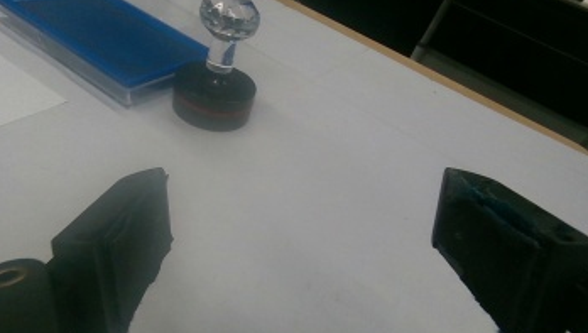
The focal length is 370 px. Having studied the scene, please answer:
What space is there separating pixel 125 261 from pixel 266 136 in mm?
182

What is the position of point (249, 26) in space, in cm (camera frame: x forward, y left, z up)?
(20.6, 2.5, 7.8)

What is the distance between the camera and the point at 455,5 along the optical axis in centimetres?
155.3

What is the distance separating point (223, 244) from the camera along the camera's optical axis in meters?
0.17

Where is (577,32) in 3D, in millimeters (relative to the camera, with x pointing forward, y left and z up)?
(1400, -1022, 482)

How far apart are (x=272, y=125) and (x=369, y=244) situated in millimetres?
107

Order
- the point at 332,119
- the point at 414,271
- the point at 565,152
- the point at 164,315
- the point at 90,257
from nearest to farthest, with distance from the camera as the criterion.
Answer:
the point at 90,257
the point at 164,315
the point at 414,271
the point at 332,119
the point at 565,152

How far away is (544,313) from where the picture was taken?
69mm

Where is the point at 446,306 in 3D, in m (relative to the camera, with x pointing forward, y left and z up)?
(0.186, -0.077, -0.071)

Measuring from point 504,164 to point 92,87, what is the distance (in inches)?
12.88

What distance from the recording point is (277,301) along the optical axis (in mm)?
157

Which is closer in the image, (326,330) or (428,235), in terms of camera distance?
(326,330)

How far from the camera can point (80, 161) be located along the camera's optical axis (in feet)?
0.59

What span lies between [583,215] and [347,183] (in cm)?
21.0

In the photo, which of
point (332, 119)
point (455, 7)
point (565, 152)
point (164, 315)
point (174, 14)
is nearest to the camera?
point (164, 315)

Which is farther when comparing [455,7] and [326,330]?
[455,7]

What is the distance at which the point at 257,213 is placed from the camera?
0.19m

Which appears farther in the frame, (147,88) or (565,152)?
(565,152)

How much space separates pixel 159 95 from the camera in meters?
0.24

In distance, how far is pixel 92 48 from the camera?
23.5 centimetres

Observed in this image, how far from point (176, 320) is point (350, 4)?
1995 mm

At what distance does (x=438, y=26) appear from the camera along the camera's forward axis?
1610 millimetres

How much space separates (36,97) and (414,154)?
10.16 inches
